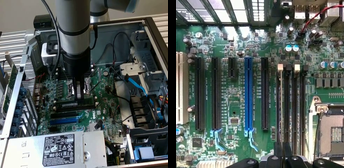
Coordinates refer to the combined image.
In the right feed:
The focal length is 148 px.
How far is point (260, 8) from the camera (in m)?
0.152
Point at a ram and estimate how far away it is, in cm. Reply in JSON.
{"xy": [280, 108], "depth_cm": 19.0}
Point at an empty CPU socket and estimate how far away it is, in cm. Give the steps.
Pixel: (336, 135)
Endpoints: (336, 156), (337, 113)
Apparent span = sqrt((337 - 336)^2 + (156 - 113)^2) = 43 px
True span: about 5.8 cm
Distance = focal length * true span / apparent span = 148 * 5.8 / 43 = 20.0 cm
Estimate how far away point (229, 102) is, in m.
0.190
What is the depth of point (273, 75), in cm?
19.2
